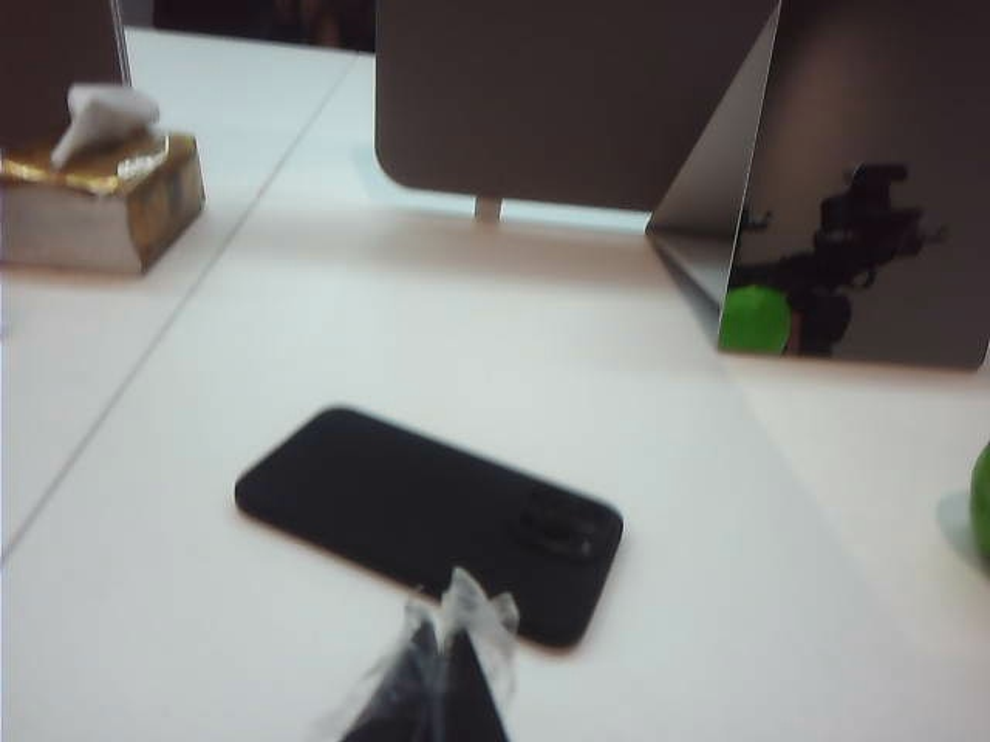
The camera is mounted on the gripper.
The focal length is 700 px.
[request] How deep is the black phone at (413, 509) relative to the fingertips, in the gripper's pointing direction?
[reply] Still 6.8 inches.
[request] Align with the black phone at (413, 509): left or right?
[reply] Pretty sure it's left.
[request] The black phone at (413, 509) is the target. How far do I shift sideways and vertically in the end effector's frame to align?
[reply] It's 1.3 inches left and 4.8 inches down in the gripper's frame.
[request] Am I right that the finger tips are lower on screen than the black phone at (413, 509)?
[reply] Yes.
